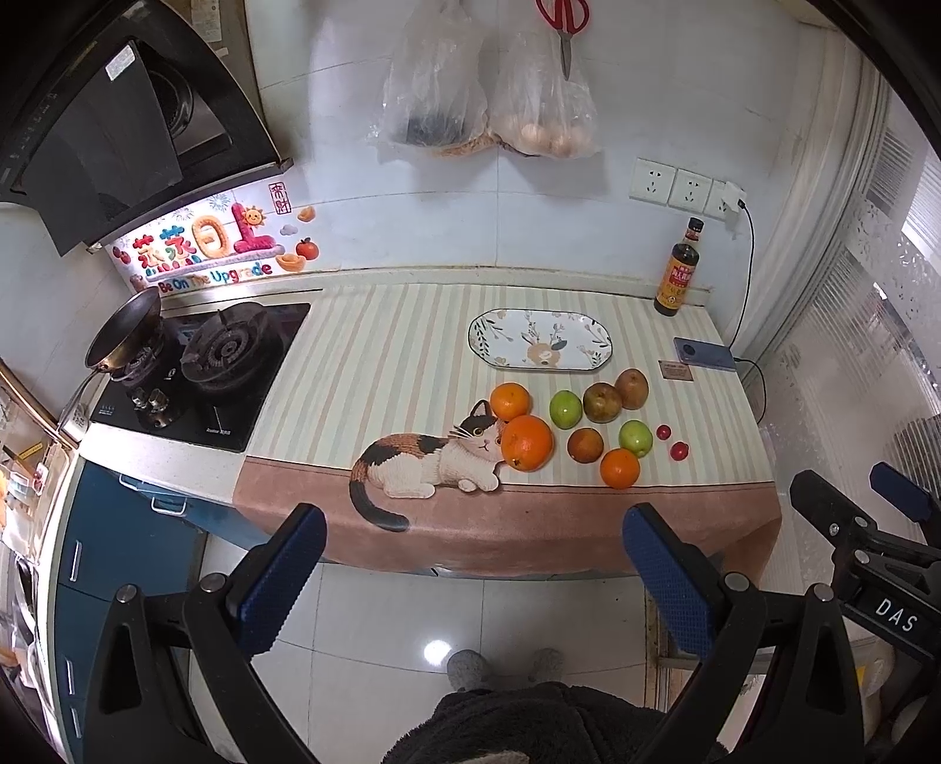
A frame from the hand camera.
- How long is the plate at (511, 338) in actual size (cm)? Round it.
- Approximately 28 centimetres
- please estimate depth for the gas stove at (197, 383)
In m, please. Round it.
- Approximately 0.60 metres
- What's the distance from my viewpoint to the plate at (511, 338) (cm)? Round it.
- Approximately 69 centimetres
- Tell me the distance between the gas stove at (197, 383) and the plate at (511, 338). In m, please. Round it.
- Approximately 0.67 metres
